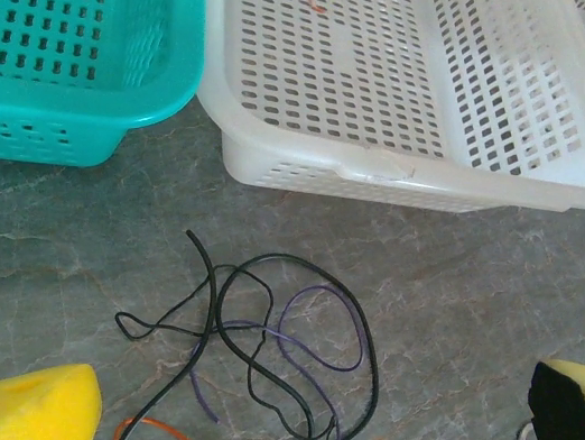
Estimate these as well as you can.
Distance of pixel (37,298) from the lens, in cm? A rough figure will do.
22 cm.
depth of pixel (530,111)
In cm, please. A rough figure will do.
31 cm.
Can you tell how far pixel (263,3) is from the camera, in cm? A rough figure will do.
34 cm.
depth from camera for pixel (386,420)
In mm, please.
259 mm.
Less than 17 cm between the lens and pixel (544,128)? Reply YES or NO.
NO.
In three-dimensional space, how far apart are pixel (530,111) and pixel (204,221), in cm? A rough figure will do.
24 cm.
